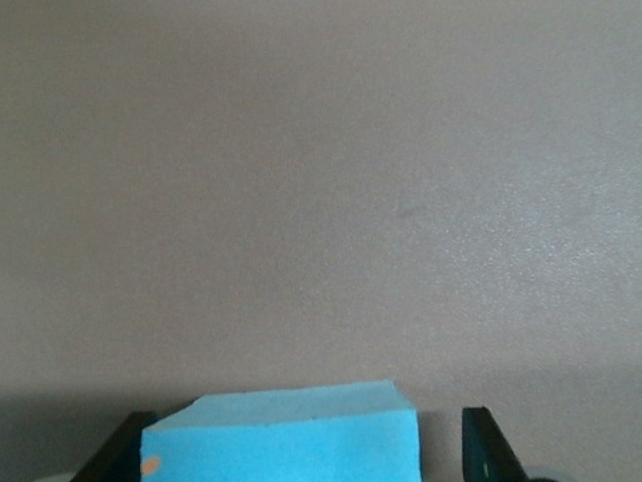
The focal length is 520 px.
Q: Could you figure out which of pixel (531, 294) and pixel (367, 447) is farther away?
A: pixel (531, 294)
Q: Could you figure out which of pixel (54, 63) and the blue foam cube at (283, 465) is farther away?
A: pixel (54, 63)
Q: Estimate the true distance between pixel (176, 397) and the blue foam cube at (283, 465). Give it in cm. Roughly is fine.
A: 7 cm
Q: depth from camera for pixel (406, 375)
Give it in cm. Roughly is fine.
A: 17 cm
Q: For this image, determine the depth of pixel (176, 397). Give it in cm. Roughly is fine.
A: 17 cm
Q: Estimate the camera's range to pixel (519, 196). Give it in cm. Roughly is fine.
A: 18 cm
